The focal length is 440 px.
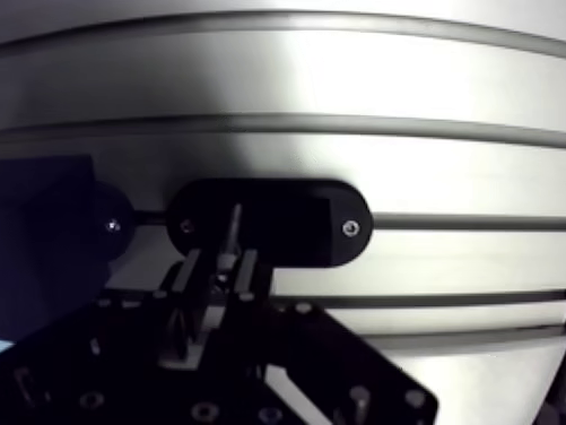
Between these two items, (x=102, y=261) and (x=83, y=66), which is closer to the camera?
(x=83, y=66)

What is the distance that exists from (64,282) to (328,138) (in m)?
0.14

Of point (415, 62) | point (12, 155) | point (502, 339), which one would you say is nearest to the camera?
point (415, 62)

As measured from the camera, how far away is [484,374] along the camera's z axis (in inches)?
9.67

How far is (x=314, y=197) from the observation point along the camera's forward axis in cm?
20.5

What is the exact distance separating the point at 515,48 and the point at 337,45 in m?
0.09

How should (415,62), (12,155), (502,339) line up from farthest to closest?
(502,339) → (12,155) → (415,62)

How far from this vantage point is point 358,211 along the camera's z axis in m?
0.21

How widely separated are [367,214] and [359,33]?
87 mm

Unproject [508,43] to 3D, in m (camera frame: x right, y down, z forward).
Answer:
(0.115, -0.088, 0.189)

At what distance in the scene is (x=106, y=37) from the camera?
19.3 centimetres

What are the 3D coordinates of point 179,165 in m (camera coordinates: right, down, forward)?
(-0.053, -0.024, 0.215)

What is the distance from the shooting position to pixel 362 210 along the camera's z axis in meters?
0.21

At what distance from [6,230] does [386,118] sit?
0.604 ft

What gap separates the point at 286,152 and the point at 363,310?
102 millimetres

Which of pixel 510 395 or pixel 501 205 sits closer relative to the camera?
pixel 501 205

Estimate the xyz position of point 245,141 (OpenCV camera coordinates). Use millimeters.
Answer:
(-18, -34, 208)

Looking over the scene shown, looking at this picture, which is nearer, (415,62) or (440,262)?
(415,62)

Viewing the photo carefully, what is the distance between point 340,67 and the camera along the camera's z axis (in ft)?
0.63

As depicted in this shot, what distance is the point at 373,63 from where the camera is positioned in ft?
0.63

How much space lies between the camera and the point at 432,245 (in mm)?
225

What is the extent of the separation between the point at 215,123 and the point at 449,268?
14.9 centimetres

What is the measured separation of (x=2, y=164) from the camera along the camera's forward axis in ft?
0.67
